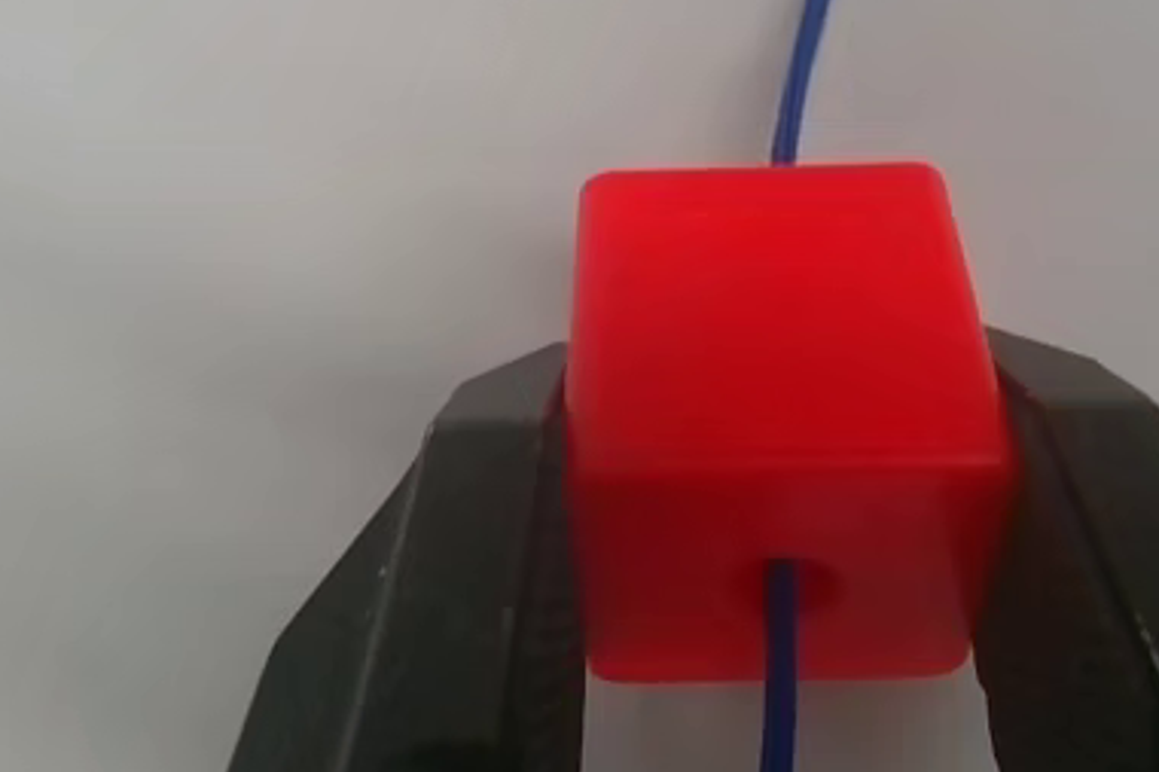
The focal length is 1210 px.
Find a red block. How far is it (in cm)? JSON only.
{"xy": [776, 386], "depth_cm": 7.9}
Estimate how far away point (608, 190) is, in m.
0.094
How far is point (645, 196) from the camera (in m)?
0.093
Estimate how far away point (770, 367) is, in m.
0.081
